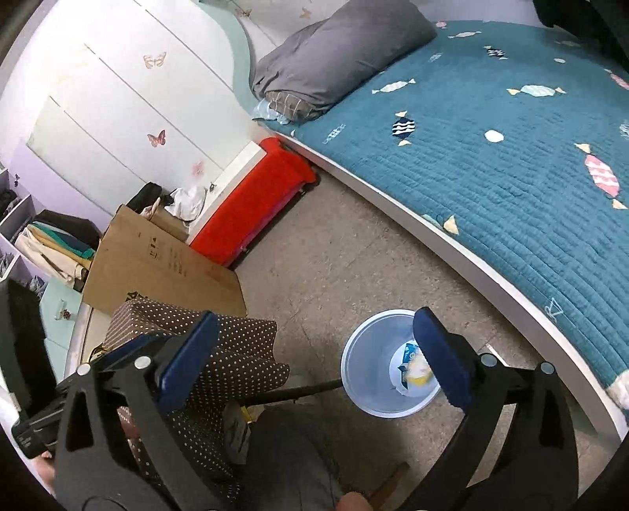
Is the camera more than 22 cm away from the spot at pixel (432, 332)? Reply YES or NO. NO
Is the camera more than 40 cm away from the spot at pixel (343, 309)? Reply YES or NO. YES
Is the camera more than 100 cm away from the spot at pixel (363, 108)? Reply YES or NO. NO
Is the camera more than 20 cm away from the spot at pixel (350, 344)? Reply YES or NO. YES
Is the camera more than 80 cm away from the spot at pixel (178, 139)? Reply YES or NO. YES
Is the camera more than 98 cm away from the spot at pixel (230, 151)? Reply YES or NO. YES
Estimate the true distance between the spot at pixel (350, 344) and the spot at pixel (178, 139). 145.8 cm
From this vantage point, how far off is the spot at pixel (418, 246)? 84.1 cm
